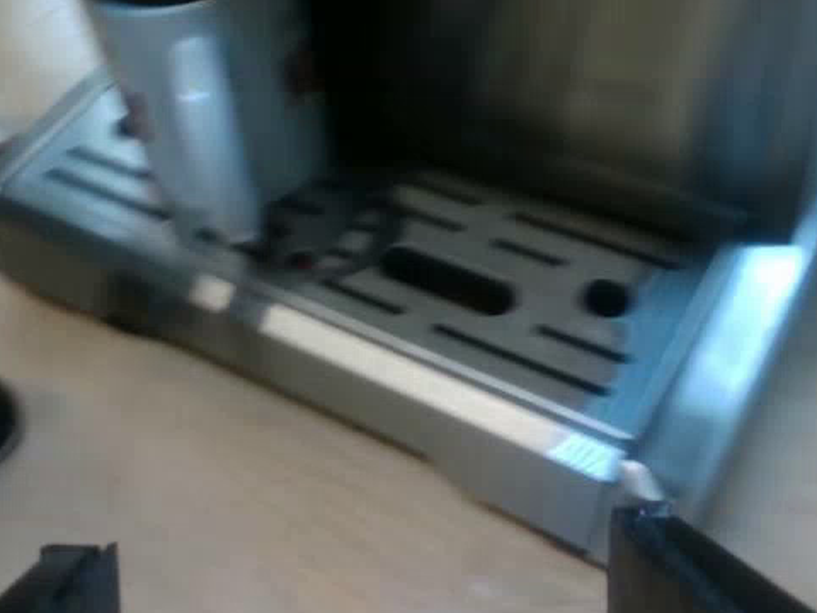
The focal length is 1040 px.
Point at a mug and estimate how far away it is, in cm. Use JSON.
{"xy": [198, 22], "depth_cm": 34.1}
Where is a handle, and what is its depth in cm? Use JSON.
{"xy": [206, 113], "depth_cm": 34.4}
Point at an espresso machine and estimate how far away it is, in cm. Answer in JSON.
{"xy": [542, 274], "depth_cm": 37.3}
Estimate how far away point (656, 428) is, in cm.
33.5
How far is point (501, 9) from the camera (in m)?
0.374
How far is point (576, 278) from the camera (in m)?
0.371
